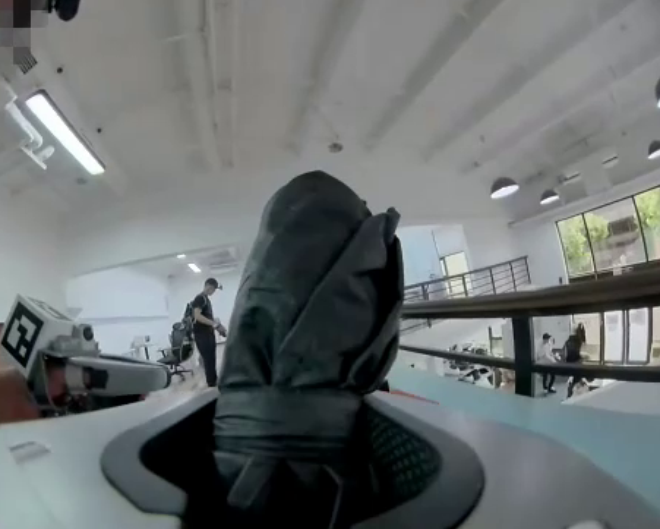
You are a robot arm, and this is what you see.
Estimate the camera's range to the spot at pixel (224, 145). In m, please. 2.655
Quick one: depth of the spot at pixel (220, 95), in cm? 190.3
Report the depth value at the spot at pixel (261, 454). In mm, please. 66
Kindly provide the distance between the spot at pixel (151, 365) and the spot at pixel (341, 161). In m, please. 4.216
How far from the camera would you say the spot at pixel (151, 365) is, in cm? 16.4
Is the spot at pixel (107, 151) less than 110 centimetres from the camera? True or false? False
